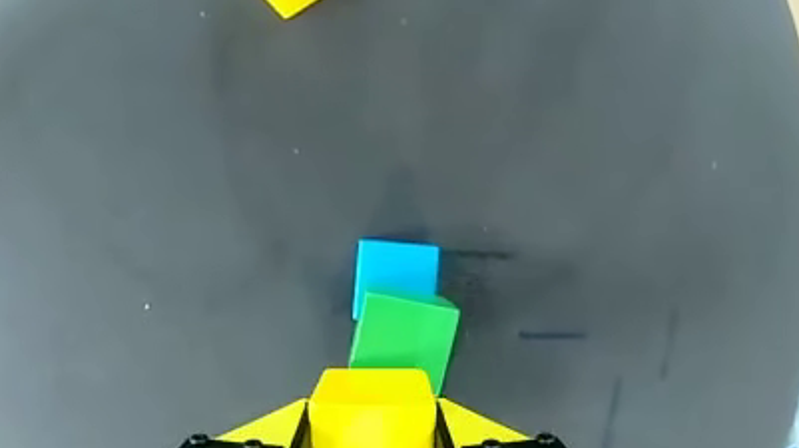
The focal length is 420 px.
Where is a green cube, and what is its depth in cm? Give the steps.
Position in the image: (403, 331)
Opposite edges: (356, 323), (451, 348)
Span in pixels = √((451 - 356)² + (348 - 323)²) = 98 px
True span ≈ 3.0 cm
Distance = focal length · true span / span in pixels = 420 · 3.0 / 98 = 12.9 cm
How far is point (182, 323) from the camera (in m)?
0.182
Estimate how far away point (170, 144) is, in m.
0.180
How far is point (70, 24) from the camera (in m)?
0.176
